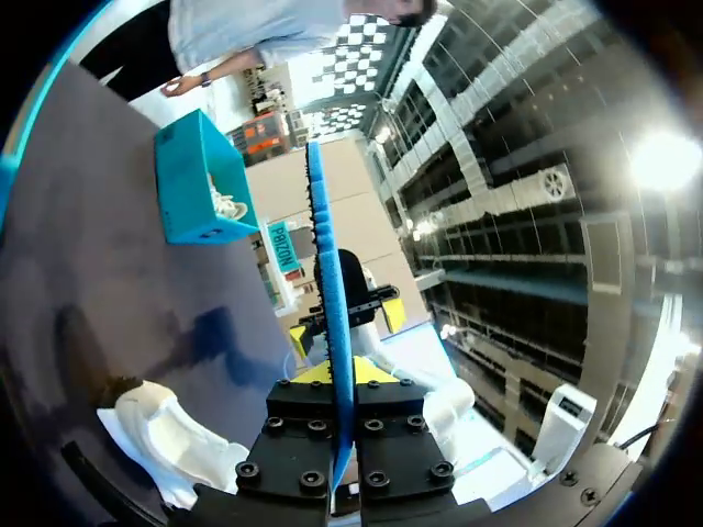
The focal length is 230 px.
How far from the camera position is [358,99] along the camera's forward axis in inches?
243.35

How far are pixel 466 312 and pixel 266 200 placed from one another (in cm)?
619.3

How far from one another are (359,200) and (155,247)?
2345mm

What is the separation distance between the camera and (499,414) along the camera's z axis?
4.983 metres

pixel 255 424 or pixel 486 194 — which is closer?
pixel 255 424

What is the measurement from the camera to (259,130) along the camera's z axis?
3.345 metres

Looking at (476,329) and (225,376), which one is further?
(476,329)

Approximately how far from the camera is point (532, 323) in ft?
12.847

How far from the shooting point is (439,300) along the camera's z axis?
726.4 centimetres

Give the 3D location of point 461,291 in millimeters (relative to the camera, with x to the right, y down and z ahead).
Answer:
(3315, 663, 6283)

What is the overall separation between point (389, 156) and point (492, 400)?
867.0 centimetres

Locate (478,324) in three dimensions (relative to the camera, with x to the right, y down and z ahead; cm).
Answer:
(368.5, 158.6, 579.6)

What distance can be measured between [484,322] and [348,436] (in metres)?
6.784

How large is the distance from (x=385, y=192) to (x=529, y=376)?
282.84 inches

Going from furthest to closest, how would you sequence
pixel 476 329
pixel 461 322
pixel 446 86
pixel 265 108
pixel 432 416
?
pixel 461 322, pixel 476 329, pixel 265 108, pixel 446 86, pixel 432 416

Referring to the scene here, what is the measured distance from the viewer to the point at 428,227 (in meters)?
6.865

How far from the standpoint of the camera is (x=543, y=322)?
360.9 cm

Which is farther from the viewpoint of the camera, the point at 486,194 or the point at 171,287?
the point at 486,194

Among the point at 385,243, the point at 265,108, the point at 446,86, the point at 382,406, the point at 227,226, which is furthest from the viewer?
the point at 265,108

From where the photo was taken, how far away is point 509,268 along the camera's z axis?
4541 millimetres

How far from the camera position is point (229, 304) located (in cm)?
62.5

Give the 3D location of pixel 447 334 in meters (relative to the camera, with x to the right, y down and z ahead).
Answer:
(3.293, 2.194, 7.112)

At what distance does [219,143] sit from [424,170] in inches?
266.76
